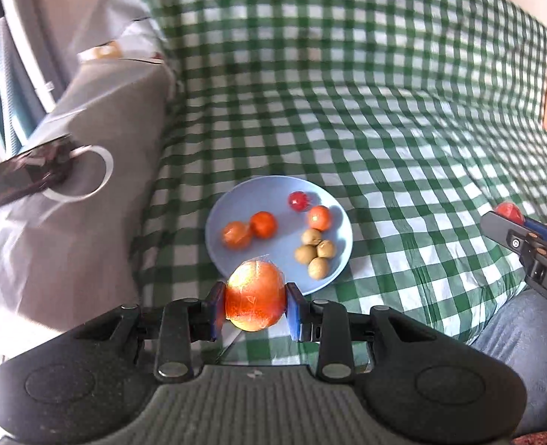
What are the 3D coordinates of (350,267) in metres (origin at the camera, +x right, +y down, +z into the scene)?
(0.106, 0.061, 0.369)

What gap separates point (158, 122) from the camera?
1.523 ft

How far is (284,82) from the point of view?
641 mm

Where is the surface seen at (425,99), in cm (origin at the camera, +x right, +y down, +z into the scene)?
(42.6, -33.5, 62.9)

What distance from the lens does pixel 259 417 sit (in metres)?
0.046

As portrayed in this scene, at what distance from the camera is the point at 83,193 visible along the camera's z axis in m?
0.252

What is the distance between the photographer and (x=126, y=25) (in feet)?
1.577

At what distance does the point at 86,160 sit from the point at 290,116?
1.392 feet

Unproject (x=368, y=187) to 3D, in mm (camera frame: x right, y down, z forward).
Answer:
(166, -61, 462)

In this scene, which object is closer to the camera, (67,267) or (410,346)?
(410,346)

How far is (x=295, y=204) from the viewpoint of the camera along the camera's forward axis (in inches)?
15.94

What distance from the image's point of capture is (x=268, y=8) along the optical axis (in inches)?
20.07

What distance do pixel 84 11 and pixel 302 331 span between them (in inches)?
41.55

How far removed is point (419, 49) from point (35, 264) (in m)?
0.916

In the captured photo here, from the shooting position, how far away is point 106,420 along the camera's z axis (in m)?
0.036

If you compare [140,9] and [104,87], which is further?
[140,9]

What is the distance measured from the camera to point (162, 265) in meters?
0.353

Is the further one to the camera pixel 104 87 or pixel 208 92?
pixel 208 92

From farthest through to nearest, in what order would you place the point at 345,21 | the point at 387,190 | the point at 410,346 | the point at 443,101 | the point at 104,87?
the point at 443,101 > the point at 345,21 > the point at 387,190 > the point at 104,87 > the point at 410,346

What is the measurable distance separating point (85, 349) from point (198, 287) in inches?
11.44

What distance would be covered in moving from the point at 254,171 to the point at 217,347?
0.956 ft

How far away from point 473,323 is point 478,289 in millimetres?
58

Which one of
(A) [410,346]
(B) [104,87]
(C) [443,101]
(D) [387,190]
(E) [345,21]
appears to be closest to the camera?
(A) [410,346]
